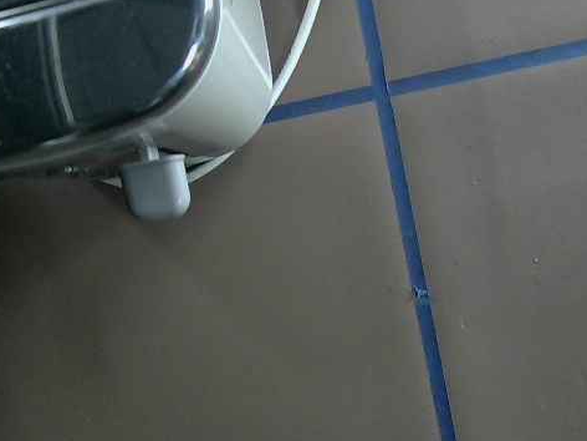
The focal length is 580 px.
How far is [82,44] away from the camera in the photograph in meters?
0.20

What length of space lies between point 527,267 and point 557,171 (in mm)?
64

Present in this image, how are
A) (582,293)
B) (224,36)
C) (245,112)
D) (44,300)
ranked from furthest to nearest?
(44,300) > (582,293) > (245,112) > (224,36)

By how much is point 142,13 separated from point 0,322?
284mm

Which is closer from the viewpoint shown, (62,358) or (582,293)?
(582,293)

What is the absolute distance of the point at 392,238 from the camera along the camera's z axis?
37.2 centimetres

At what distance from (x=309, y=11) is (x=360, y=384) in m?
0.24

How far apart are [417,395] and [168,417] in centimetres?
16.8

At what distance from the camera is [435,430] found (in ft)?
1.23

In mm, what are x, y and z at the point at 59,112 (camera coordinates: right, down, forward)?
(-78, -36, 198)

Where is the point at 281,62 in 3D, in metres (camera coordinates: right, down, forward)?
(-0.007, -0.099, 0.372)

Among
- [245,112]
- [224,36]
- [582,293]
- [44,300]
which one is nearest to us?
[224,36]

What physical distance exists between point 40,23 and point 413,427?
1.034ft

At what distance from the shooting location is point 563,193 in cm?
36.2

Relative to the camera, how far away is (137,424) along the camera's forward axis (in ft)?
1.28

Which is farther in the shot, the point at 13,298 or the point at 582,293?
the point at 13,298

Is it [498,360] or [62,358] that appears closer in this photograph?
[498,360]

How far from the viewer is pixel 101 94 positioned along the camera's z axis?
197 mm

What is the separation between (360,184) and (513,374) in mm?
160

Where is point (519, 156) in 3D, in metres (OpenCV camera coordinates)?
(0.143, -0.041, 0.364)

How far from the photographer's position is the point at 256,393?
15.09 inches

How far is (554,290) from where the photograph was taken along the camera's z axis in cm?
36.5

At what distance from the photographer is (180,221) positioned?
1.257ft
